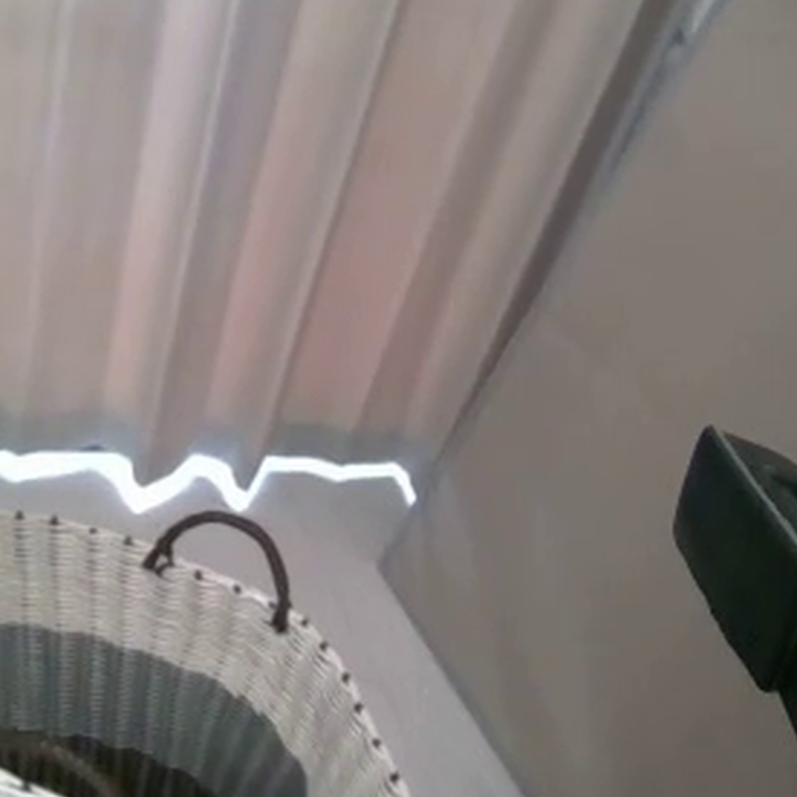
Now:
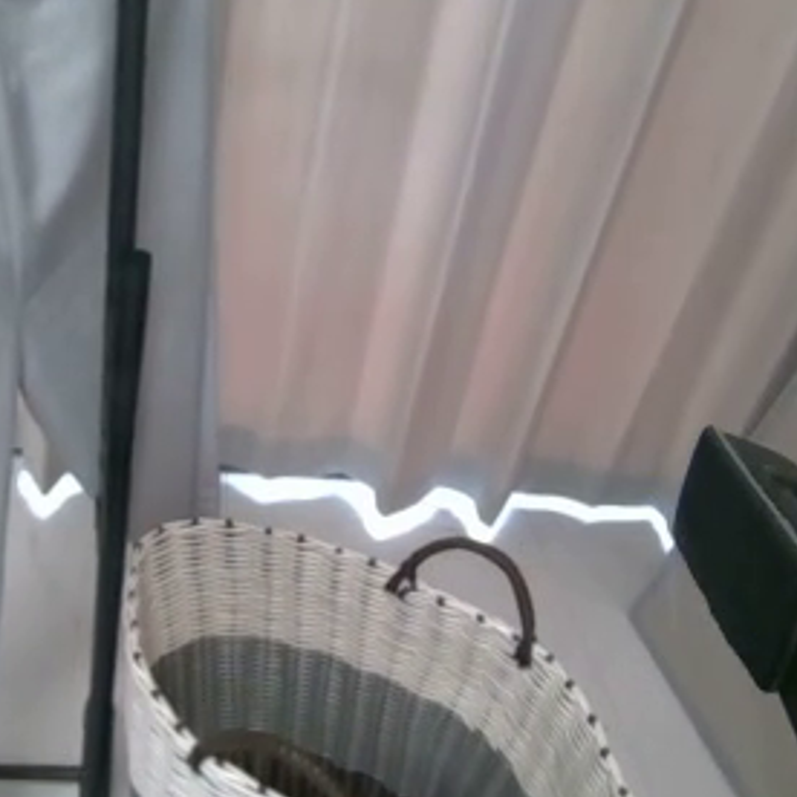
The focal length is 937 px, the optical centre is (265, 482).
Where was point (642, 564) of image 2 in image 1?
[388, 518]
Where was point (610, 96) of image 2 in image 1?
[340, 71]
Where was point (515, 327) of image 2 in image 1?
[260, 296]
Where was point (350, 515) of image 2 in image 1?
[107, 488]
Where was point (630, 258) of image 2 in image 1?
[365, 228]
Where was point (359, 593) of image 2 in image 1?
[117, 572]
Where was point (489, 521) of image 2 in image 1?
[245, 485]
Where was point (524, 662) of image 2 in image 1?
[281, 628]
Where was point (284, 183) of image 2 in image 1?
[19, 147]
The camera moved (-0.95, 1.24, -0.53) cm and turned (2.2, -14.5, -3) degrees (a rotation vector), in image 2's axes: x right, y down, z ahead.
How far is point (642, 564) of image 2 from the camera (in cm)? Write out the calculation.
Same point in image 1: (388, 518)
Lens distortion: small
With the camera's turn undone = (388, 518) rotated by (-2.2, 14.5, 3) degrees = (640, 571)
Parallax in y = 571 − 564 = 7 px, too small to triangulate
Depth by eye ≈ 174.3 cm
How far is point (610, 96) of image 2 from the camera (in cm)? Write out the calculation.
Same point in image 1: (340, 71)
Lens distortion: small
With the camera's turn undone = (340, 71) rotated by (-2.2, 14.5, 3) degrees = (608, 102)
Parallax in y = 102 − 96 = 6 px, too small to triangulate
Depth by eye ≈ 132.1 cm
